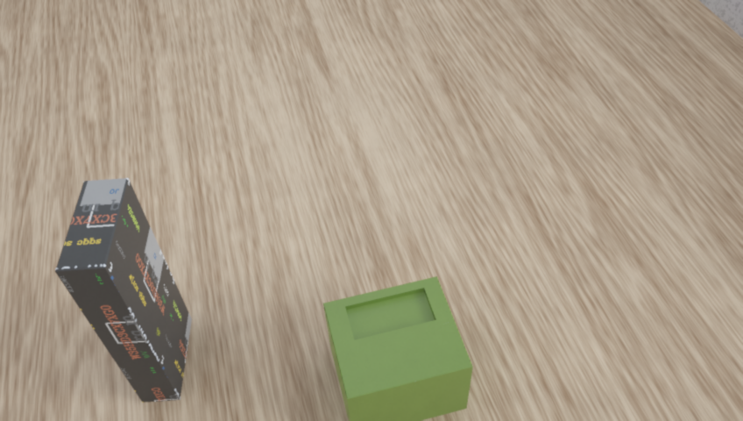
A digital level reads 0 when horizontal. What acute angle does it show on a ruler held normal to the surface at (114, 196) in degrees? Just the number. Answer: 90
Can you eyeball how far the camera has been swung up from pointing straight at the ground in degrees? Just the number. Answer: 41
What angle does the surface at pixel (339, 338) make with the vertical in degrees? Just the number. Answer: 90
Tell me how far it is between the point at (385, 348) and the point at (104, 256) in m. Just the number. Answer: 0.17
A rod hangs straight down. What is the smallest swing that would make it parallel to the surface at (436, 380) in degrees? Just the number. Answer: 1
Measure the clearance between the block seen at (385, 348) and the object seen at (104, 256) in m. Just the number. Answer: 0.10
